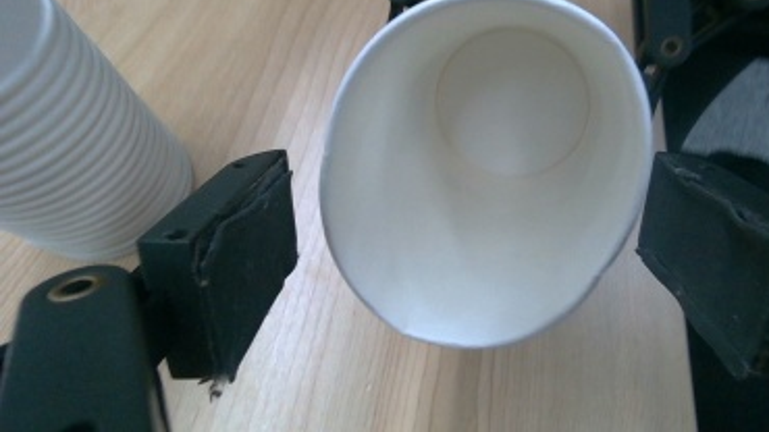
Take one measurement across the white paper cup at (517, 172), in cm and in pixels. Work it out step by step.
Actual size ≈ 6.3 cm
Endpoints: (329, 138), (642, 195)
Size in the image = √((642 − 329)² + (195 − 138)²) = 318 px
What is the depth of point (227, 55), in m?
0.267
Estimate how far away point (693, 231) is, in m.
0.083
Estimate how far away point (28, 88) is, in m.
0.134
